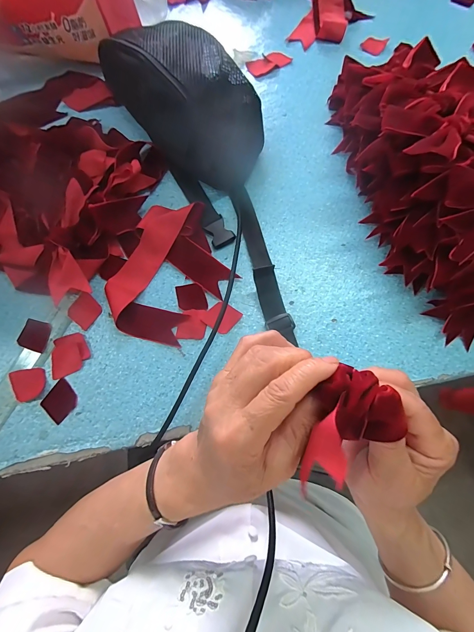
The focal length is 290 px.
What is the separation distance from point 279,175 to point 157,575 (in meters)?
0.442

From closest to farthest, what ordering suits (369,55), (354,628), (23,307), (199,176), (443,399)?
(354,628) → (23,307) → (199,176) → (369,55) → (443,399)

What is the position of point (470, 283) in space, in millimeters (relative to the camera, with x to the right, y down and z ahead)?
(248, -34, 312)

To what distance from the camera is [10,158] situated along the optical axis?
1.229ft

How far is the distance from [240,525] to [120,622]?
0.132 m

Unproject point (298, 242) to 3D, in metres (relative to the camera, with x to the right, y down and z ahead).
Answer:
(0.077, -0.093, 0.370)

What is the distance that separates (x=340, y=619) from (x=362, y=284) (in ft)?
0.972

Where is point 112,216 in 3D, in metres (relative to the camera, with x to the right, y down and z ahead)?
(-0.151, -0.120, 0.355)

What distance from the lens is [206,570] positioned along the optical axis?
0.738 ft

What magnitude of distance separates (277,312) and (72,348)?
0.236 m

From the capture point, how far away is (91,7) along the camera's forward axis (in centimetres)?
38.5

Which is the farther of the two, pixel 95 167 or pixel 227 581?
pixel 95 167

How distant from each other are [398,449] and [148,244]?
32.4cm

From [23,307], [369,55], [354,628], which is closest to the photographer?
[354,628]

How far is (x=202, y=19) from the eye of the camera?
0.480 metres

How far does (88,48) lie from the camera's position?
422 millimetres

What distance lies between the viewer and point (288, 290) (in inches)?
13.81

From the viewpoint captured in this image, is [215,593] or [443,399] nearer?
[215,593]

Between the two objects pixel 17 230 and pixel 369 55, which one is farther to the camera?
pixel 369 55

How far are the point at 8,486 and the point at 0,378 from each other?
0.939 metres

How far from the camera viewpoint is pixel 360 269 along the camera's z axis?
0.357 metres

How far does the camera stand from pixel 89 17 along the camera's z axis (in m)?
0.394

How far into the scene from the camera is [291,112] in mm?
431
